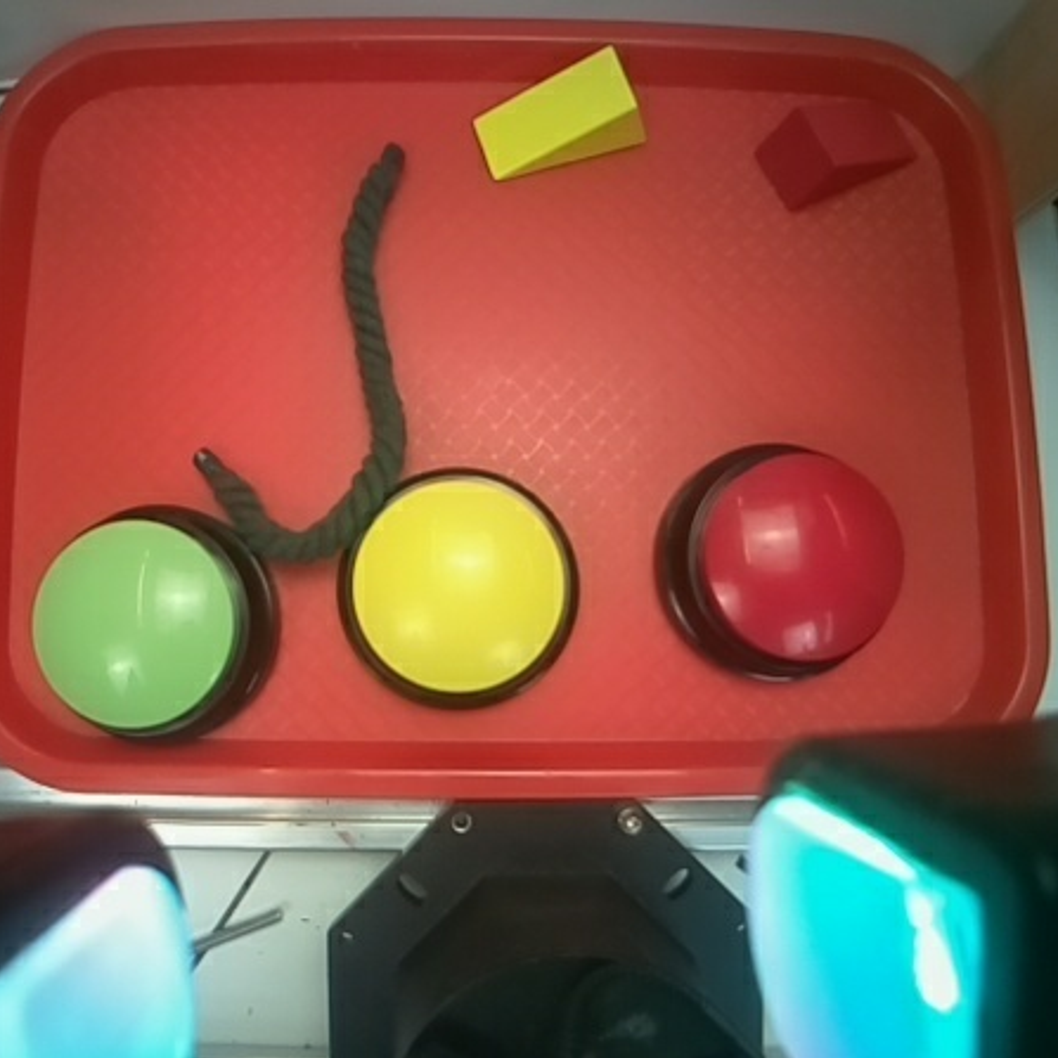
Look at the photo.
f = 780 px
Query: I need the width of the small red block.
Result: ~3.4 cm
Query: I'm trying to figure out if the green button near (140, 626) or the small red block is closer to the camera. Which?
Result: The green button
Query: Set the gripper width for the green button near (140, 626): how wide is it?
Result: ~6.6 cm
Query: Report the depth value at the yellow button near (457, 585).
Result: ~25.1 cm
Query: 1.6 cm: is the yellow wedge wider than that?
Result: Yes
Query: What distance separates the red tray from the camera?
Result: ~29.9 cm
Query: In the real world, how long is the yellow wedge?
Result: ~6.0 cm
